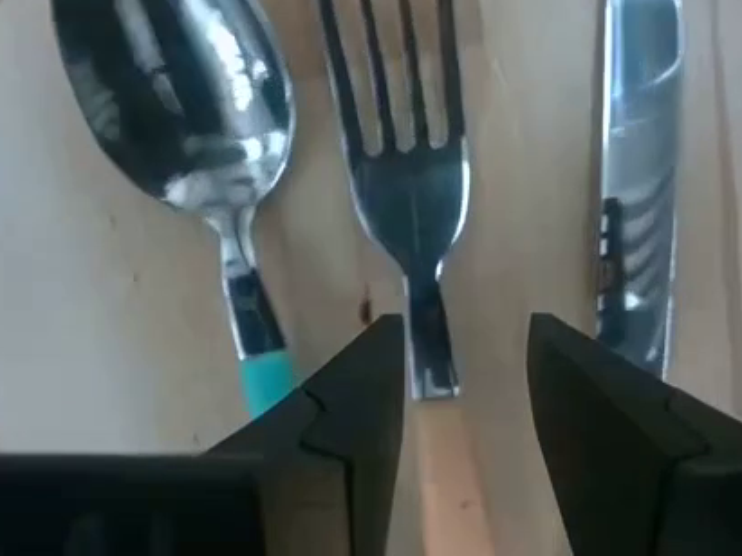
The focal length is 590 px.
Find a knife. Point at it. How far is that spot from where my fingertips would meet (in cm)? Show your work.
Where the fingertips would meet: at (470, 334), depth ~ 10.9 cm
Knife: at (638, 123), depth ~ 11.3 cm
Forward = object depth - fingertip depth = 11.3 - 10.9 = 0.4 cm
Right of the fingertips ~ 3.3 cm
Down from the fingertips ~ -4.0 cm
Distance = sqrt(forward**2 + right**2 + down**2) = sqrt(0.4**2 + 3.3**2 + (-4.0)**2) = 5.2 cm
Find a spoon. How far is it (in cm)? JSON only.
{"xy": [176, 51], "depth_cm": 9.8}
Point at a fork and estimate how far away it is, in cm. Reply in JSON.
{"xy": [412, 210], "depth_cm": 11.5}
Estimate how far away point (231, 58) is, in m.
0.100
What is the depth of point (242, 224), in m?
0.115
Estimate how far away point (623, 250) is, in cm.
11.8
